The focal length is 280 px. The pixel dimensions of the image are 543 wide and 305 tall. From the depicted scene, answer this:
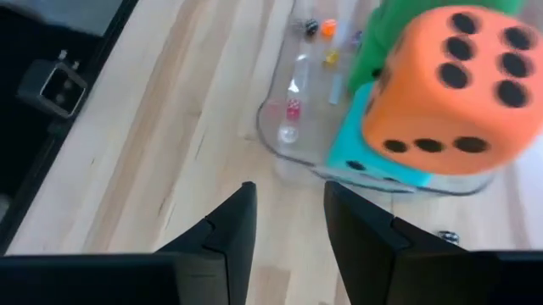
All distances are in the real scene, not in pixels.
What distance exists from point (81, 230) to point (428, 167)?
0.32m

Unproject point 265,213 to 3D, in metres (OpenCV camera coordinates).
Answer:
(-0.003, 0.062, 0.280)

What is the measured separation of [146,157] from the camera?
30.2 cm

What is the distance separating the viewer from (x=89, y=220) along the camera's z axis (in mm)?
279

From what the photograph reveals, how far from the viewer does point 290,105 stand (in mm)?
320

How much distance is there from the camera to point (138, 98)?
0.33 metres

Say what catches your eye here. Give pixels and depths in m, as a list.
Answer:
- orange die (449, 85): 0.140 m

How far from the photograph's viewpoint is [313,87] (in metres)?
0.33

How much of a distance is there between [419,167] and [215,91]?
0.23 metres

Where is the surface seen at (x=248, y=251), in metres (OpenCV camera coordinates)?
(-0.006, 0.031, 0.087)

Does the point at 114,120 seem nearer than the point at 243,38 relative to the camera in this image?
Yes

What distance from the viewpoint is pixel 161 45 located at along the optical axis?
35.4cm

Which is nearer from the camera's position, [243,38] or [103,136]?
[103,136]

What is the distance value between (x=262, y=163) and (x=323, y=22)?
21.2 centimetres

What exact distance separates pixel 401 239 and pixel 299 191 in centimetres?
22.6

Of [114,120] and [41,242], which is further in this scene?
[114,120]

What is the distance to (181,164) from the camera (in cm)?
29.8

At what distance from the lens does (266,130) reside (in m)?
0.31
